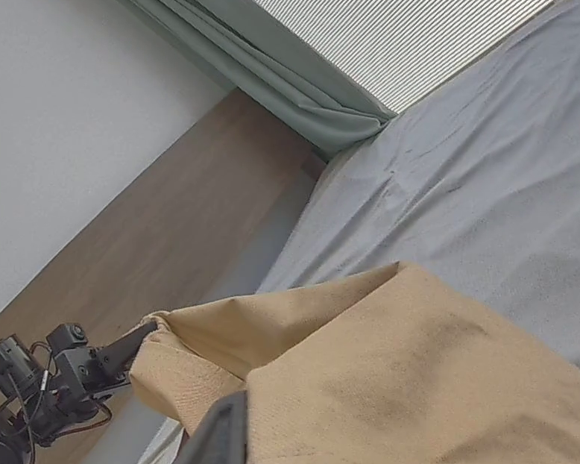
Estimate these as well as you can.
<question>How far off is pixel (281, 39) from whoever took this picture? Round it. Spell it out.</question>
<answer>forty-eight inches</answer>
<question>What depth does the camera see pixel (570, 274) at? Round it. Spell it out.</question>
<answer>fourteen inches</answer>
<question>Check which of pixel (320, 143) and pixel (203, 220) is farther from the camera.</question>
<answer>pixel (320, 143)</answer>
